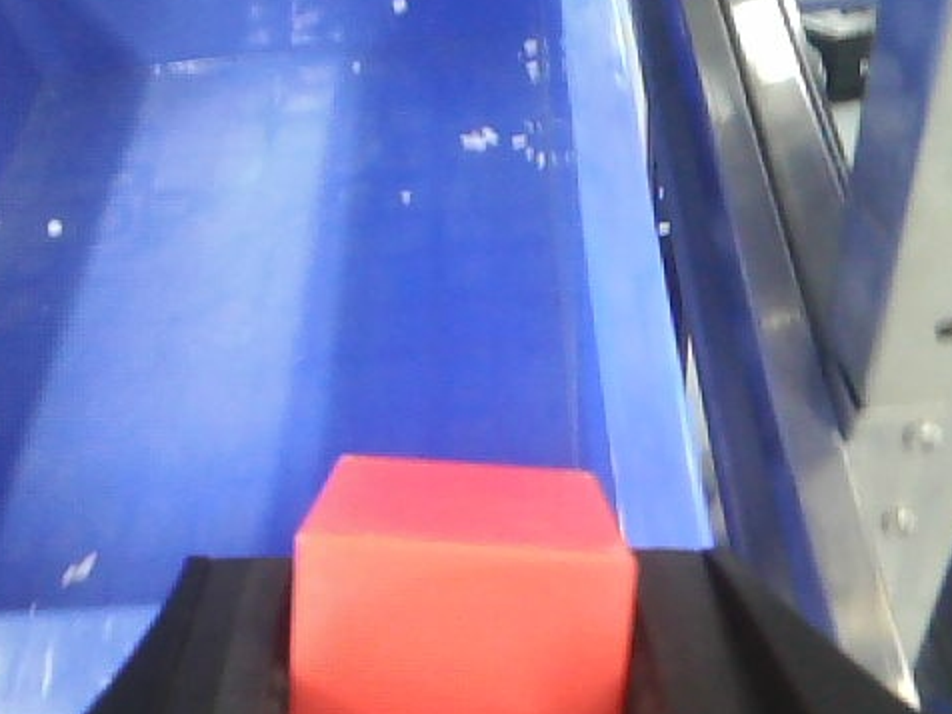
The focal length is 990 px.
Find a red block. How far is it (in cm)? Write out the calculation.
Pixel: (465, 595)
Edges: (293, 649), (624, 670)
Span in the image = sqrt((624 - 293)^2 + (670 - 649)^2) = 332 px
True span ≈ 3.2 cm
Depth = focal length * true span / span in the image = 990 * 3.2 / 332 = 9.5 cm
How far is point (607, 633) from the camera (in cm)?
9.4
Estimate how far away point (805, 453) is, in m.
0.363
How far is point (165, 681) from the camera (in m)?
0.085
